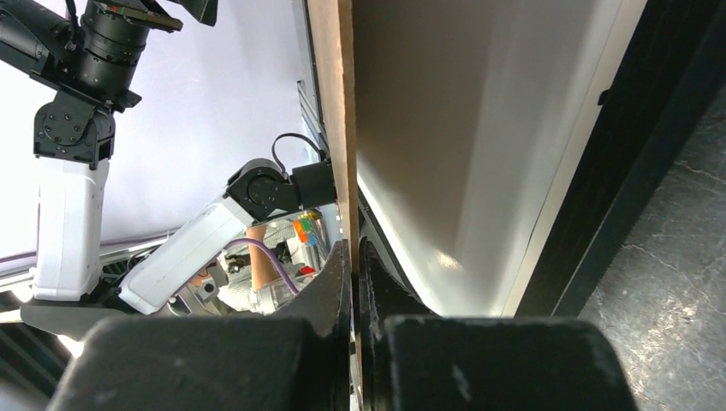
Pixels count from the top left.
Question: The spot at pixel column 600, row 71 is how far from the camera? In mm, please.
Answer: 111 mm

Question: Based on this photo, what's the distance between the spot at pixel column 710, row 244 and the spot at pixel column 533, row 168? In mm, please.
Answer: 63 mm

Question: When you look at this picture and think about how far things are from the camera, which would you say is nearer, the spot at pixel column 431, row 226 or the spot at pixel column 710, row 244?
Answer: the spot at pixel column 710, row 244

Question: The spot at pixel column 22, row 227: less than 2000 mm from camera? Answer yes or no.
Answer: yes

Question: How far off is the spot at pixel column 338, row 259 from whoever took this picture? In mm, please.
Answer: 119 mm

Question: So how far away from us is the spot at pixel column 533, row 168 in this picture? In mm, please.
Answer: 149 mm

